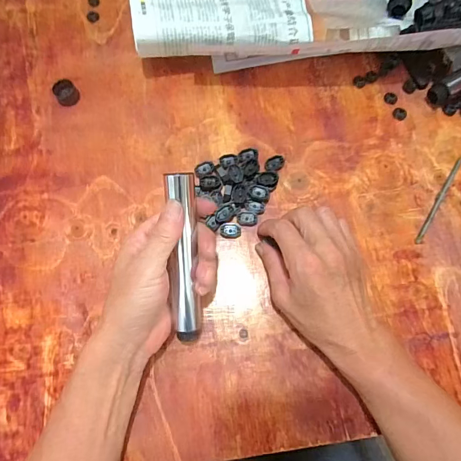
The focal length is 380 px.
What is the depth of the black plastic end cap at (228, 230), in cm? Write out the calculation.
Endpoints: (219, 230), (241, 230)
Real size: about 2.3 cm
Size in the image = 241 - 219 = 22 px
Distance = focal length * real size / size in the image = 380 * 2.3 / 22 = 39.7 cm
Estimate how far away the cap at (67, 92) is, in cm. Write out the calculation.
Endpoints: (57, 81), (74, 105)
Real size: about 3.4 cm
Size in the image = sqrt((74 - 57)^2 + (105 - 81)^2) = 29 px
Distance = focal length * real size / size in the image = 380 * 3.4 / 29 = 44.6 cm
